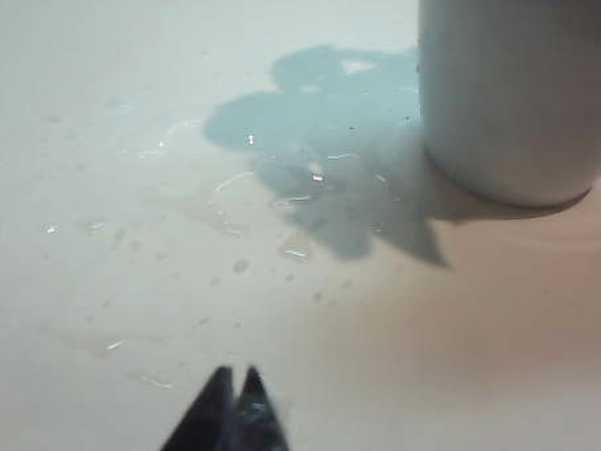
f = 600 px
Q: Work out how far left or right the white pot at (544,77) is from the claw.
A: Right by 10.3 cm
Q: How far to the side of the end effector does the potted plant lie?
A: Right by 9.9 cm
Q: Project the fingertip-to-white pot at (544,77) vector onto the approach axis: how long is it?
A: 15.3 cm
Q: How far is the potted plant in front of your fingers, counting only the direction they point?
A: 14.0 cm
